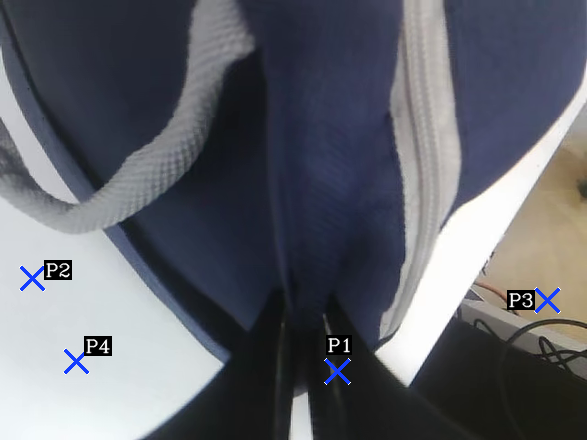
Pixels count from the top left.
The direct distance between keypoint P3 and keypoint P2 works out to 120.0 cm.
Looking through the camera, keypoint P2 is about 28.5 cm away.
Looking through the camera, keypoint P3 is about 115.2 cm away.
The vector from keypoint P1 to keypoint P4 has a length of 25.8 cm.
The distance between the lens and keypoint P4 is 28.3 cm.
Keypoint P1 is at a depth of 7.9 cm.
